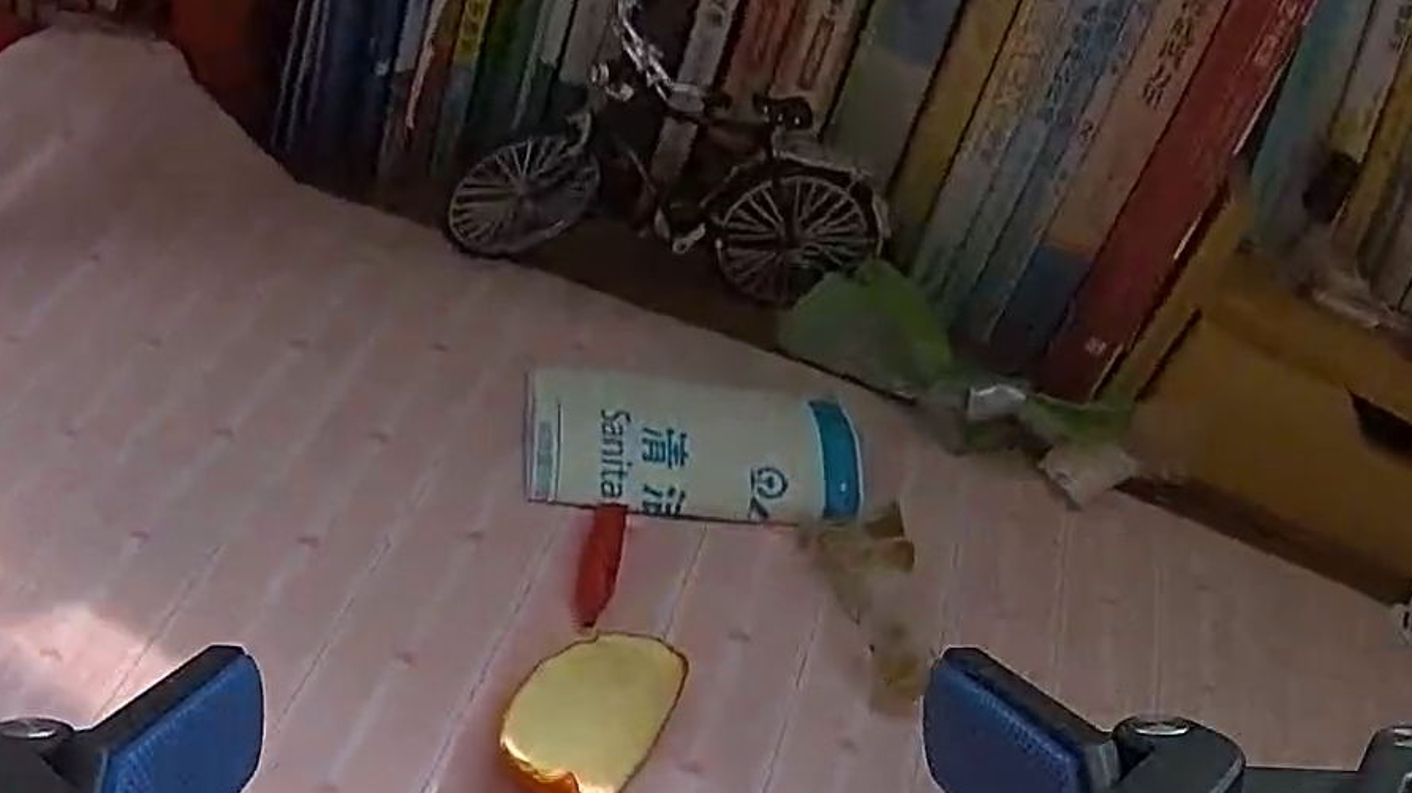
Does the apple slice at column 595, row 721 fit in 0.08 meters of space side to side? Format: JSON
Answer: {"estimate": true}
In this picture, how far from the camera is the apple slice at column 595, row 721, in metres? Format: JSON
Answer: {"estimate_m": 0.319}
